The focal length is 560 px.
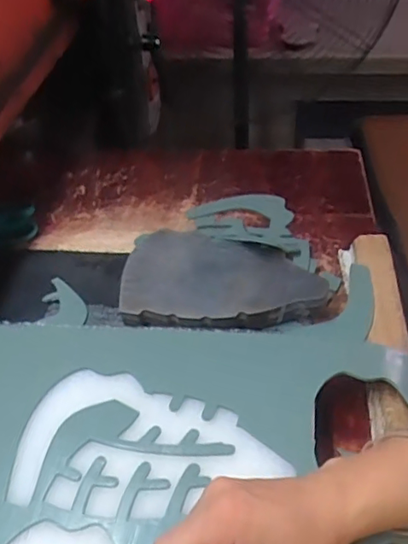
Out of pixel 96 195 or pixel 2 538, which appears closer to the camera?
pixel 2 538

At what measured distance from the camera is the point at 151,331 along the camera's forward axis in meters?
0.464

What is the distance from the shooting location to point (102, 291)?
1.843 feet

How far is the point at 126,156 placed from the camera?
2.680ft

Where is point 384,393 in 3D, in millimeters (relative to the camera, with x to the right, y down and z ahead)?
(144, 96, 432)

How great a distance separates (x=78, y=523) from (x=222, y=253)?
0.300 m

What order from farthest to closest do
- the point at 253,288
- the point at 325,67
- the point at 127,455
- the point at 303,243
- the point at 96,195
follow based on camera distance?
1. the point at 325,67
2. the point at 96,195
3. the point at 303,243
4. the point at 253,288
5. the point at 127,455

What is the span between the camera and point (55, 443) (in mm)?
381

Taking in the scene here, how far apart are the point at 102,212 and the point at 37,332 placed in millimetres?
266

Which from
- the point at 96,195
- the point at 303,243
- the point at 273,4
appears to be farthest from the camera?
the point at 273,4

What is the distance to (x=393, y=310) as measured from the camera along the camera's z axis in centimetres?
51.4

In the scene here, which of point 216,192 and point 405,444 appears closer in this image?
point 405,444

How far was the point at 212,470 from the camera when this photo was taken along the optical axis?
35.6 cm

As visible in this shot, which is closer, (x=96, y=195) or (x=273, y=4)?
(x=96, y=195)

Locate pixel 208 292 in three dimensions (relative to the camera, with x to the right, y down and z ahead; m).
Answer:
(0.004, 0.020, 0.522)

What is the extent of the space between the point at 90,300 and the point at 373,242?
301mm

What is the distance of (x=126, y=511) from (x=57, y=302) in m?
0.268

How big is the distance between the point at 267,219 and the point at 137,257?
0.174 m

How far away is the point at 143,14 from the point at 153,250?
662 millimetres

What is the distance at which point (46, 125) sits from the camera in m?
0.928

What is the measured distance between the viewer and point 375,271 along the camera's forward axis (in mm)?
562

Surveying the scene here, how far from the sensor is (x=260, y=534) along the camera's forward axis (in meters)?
0.259

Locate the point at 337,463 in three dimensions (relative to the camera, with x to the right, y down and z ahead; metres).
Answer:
(0.079, 0.112, 0.315)
